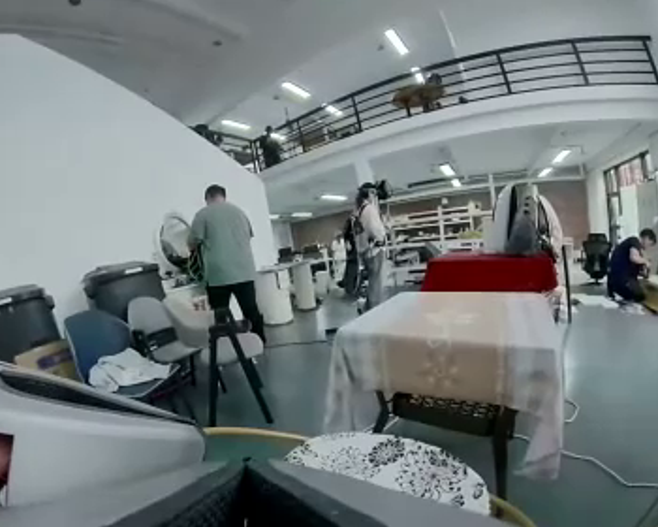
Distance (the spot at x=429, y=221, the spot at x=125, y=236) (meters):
4.94
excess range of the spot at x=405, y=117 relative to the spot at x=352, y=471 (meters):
4.24
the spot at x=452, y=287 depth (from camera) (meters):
1.70
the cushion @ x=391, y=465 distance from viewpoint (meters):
0.53
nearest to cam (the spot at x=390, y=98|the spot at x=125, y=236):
spot at x=125, y=236
